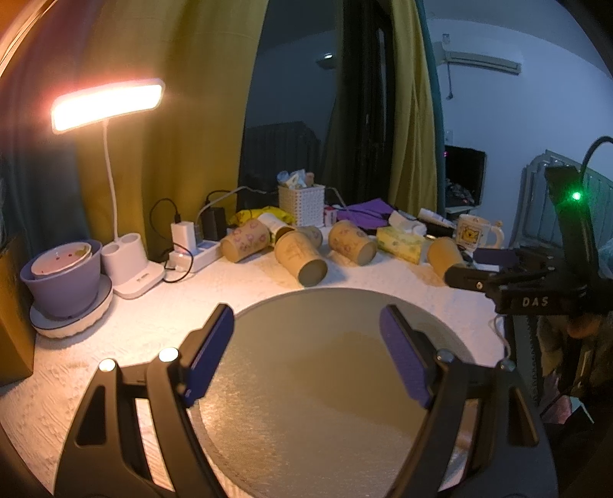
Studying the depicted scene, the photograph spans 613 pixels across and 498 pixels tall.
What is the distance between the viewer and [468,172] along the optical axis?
4.843 ft

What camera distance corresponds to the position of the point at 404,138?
1.038 meters

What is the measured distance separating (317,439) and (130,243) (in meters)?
0.395

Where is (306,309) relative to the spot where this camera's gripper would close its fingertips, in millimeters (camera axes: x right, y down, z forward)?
(2, 49, 184)

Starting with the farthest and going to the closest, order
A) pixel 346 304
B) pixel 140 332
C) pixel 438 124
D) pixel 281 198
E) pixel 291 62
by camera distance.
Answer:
pixel 438 124 → pixel 291 62 → pixel 281 198 → pixel 346 304 → pixel 140 332

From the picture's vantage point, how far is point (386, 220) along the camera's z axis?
0.628 meters

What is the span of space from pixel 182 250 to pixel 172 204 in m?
0.099

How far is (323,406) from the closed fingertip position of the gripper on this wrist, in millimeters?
117

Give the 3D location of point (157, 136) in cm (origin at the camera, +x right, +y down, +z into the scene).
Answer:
(-27.8, -20.9, 34.1)

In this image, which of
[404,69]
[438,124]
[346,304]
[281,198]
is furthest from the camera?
[438,124]

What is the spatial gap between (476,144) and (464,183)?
1.566 ft

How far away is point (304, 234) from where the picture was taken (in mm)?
415

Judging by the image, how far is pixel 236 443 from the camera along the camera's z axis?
0.133 m

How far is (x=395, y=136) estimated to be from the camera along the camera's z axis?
105.1 cm

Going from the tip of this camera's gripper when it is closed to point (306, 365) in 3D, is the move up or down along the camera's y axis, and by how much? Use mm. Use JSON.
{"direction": "down", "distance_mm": 87}

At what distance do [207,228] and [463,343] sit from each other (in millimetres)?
503

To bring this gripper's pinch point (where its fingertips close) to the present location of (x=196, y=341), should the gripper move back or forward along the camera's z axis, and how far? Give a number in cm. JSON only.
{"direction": "back", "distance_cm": 5.0}

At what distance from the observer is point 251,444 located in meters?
0.135

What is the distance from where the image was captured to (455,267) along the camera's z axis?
6.96 inches

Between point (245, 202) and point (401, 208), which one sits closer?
point (245, 202)

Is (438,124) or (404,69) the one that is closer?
(404,69)

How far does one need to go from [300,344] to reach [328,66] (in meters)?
1.238

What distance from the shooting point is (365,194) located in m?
1.199

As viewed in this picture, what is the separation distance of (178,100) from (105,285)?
35.6 cm

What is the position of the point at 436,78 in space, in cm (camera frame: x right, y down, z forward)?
(77.8, -100.3, 95.0)

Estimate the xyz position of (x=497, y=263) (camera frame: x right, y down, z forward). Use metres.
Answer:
(0.216, 0.018, 0.198)

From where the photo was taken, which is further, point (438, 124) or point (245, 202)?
point (438, 124)
